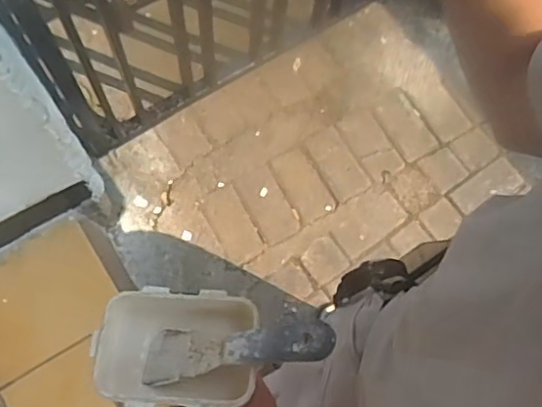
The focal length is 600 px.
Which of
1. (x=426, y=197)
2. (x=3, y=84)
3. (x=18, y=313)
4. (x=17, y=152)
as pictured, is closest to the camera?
(x=3, y=84)

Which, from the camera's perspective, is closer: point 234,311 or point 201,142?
point 234,311

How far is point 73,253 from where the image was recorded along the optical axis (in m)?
1.257

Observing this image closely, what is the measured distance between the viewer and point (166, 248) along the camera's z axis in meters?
1.518

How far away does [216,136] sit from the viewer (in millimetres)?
1598

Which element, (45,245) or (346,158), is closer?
(45,245)

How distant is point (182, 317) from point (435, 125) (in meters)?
1.289

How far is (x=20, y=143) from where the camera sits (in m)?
0.954

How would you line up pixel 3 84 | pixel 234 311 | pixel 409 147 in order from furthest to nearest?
pixel 409 147
pixel 3 84
pixel 234 311

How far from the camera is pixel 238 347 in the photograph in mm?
505

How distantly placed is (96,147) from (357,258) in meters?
0.687

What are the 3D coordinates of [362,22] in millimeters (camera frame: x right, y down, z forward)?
(255, -502, 1691)

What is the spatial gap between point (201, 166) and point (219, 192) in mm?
86

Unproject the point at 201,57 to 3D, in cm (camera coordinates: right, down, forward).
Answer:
(-19.3, -40.7, 169.7)

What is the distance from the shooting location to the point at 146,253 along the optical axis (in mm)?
1510

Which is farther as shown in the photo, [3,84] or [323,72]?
[323,72]

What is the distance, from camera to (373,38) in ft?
5.553

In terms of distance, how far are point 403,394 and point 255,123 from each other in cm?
127.5

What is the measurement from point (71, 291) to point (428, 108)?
1.048m

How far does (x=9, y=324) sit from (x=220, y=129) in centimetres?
69.9

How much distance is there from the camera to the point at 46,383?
1203 mm

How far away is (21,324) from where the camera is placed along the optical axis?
1.226 metres

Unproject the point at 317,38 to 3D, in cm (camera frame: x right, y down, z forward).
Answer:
(13.0, -45.5, 168.5)
